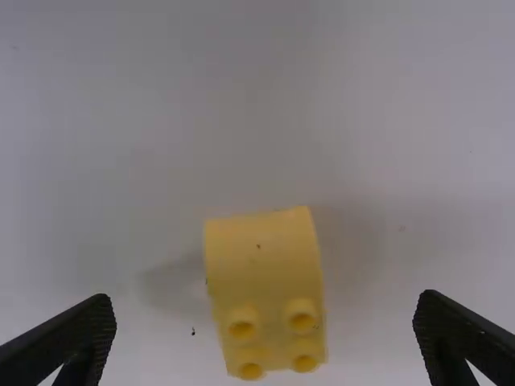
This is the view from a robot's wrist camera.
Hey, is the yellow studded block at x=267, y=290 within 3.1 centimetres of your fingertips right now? Yes
